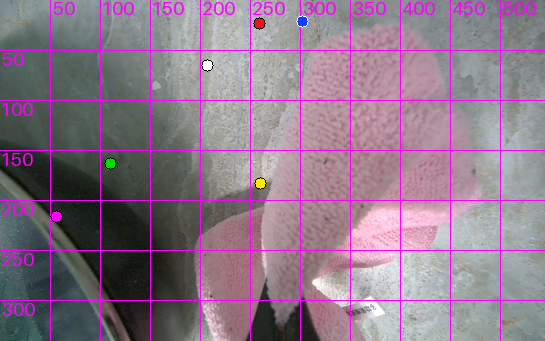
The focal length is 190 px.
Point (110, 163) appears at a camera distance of 18.8 cm.
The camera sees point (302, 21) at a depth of 14.0 cm.
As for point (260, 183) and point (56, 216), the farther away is point (260, 183).
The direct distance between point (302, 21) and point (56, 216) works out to 18.0 cm.
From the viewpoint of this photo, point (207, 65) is 15.8 cm away.
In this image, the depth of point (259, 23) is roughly 14.6 cm.
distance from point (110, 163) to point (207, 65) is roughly 12.7 cm
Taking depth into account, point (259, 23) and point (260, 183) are 11.4 cm apart.
